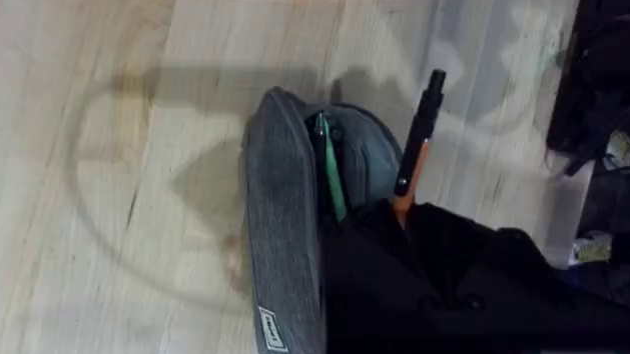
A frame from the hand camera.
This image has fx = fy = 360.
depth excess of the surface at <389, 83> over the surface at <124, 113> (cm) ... 5.0
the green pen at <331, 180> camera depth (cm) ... 29.9
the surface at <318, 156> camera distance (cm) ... 29.4
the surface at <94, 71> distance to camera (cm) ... 28.3
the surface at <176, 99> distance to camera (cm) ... 29.8
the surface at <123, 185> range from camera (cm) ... 29.2
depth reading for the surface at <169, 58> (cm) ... 29.5
